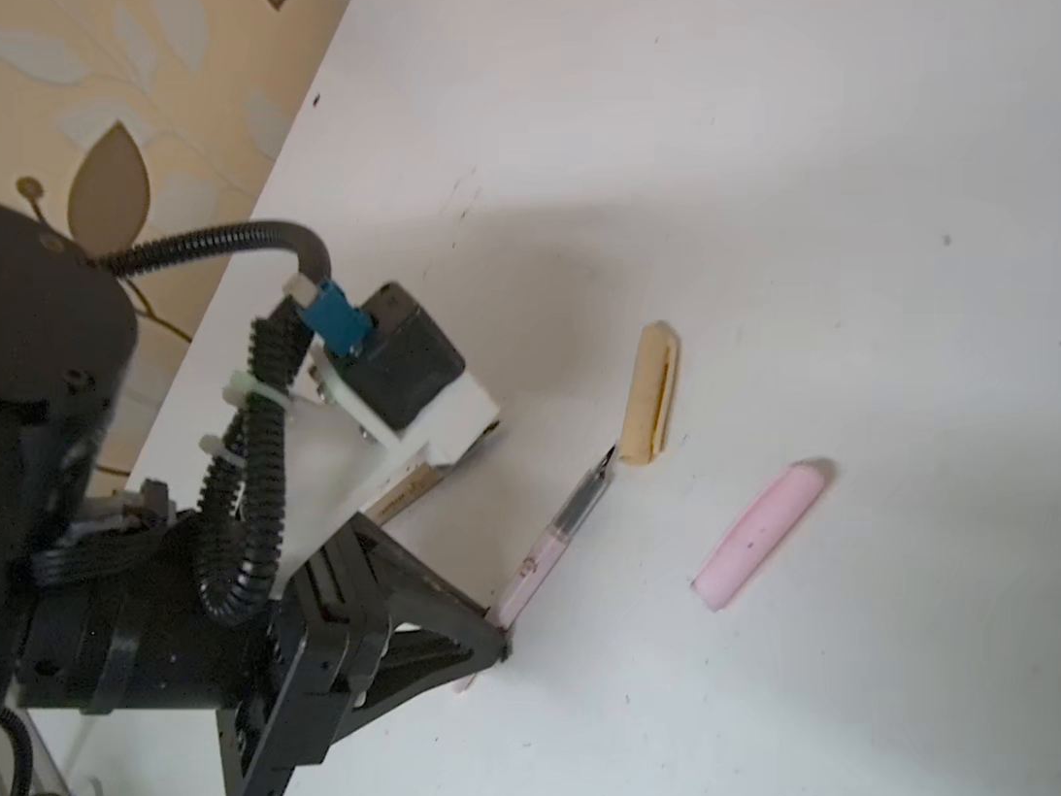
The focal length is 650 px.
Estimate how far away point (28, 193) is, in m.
0.542
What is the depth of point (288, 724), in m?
0.191
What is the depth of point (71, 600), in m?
0.168
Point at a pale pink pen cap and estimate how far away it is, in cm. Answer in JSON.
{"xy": [771, 515], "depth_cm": 22.8}
